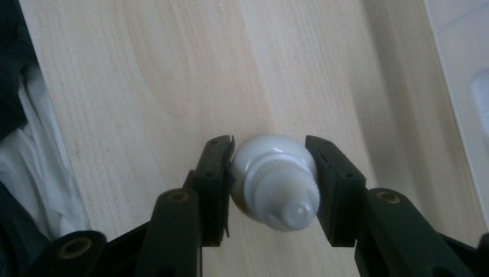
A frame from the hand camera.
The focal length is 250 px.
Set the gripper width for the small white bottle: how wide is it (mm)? 27
